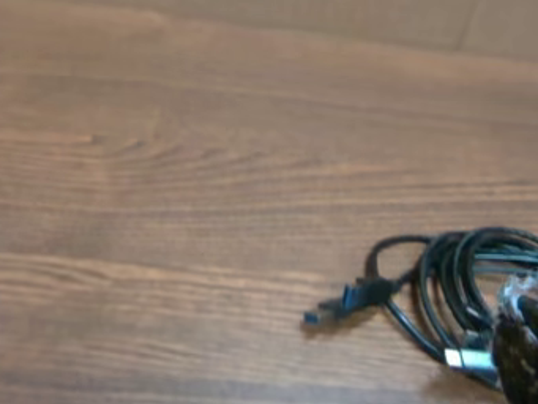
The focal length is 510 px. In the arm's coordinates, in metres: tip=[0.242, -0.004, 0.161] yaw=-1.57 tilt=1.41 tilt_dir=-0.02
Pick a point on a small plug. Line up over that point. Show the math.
Small plug: at (365, 295)
Where the gripper would land: below the image
Gap right in the image ~ 0.089 m
Gap up in the image ~ 0.127 m
Image right, in the arm's axes = (cos(yaw), sin(yaw)) = (cos(-1.57), sin(-1.57)) = (0.001, -1.000)
Image up, in the arm's axes = (-sin(yaw), cos(yaw)) = (1.000, 0.001)
Move = gap right * image right + gap up * image up = 0.089 * (0.001, -1.000) + 0.127 * (1.000, 0.001) = (0.127, -0.089) m
New position = tip + move = (0.242, -0.004) + (0.127, -0.089) = (0.369, -0.093) m
Length of the move = sqrt(0.127**2 + (-0.089)**2) = 0.155 m
Lined up already (within 0.02 m)? 0.155 >= 0.02, so no
